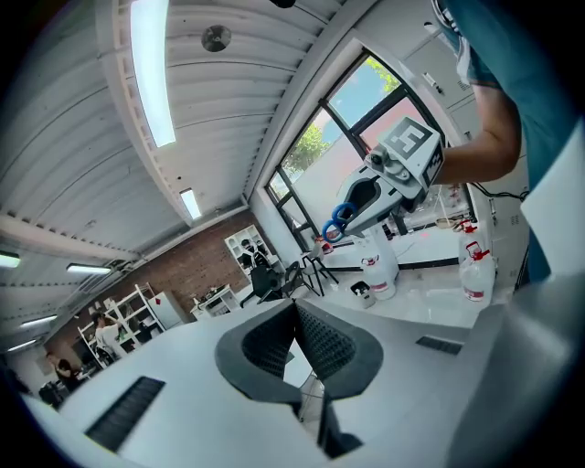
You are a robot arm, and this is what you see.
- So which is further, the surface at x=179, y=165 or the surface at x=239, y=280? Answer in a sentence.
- Of the surface at x=179, y=165 and the surface at x=239, y=280, the more distant from the viewpoint is the surface at x=239, y=280.
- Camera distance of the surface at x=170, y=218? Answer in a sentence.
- The camera is separated from the surface at x=170, y=218 by 367 centimetres.
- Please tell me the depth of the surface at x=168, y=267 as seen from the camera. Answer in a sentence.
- The picture puts the surface at x=168, y=267 at a depth of 430 centimetres.
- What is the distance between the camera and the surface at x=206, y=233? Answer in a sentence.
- From the viewpoint of this photo, the surface at x=206, y=233 is 529 centimetres away.
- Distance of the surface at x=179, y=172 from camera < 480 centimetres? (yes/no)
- yes
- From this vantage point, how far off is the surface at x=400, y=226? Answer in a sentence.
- In this image, the depth of the surface at x=400, y=226 is roughly 231 centimetres.
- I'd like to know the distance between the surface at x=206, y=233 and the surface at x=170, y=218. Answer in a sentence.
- The actual distance between the surface at x=206, y=233 and the surface at x=170, y=218 is close to 174 centimetres.
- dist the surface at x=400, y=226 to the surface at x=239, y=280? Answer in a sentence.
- The vector from the surface at x=400, y=226 to the surface at x=239, y=280 has a length of 584 centimetres.
